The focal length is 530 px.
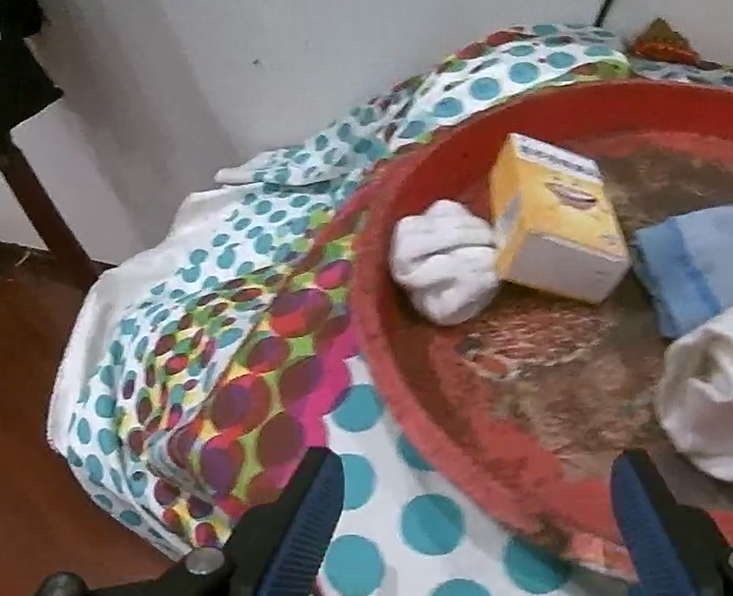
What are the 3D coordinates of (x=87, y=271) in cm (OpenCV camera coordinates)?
(-56.1, -5.4, 95.3)

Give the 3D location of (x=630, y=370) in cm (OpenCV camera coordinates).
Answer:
(10.7, 3.0, 19.7)

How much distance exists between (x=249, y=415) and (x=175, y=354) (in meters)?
0.21

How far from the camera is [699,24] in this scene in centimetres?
37.1

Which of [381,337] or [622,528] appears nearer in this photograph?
[622,528]

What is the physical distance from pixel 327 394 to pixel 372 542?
2.86 inches

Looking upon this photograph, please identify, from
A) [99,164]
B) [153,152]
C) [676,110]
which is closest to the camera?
[676,110]

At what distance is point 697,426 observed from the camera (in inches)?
5.93

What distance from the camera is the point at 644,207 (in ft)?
0.86

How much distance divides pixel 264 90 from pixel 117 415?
473mm

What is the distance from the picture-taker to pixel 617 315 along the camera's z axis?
0.22m

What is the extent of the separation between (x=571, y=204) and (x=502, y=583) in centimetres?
16.2

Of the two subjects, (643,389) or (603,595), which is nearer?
(603,595)

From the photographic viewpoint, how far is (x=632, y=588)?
0.444 ft

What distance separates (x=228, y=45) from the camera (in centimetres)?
66.3

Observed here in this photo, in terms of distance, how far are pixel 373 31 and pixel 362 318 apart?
0.47 metres

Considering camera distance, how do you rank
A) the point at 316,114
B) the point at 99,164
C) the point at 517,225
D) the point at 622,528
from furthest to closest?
the point at 99,164 > the point at 316,114 > the point at 517,225 > the point at 622,528

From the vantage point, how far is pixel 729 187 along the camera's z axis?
25.8cm

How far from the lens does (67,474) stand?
3.506 ft

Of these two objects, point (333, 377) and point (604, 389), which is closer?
point (604, 389)

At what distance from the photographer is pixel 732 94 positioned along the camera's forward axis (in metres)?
0.27

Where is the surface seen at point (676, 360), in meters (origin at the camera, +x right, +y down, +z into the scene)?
(0.102, 0.021, 0.154)

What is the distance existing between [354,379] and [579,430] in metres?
0.10
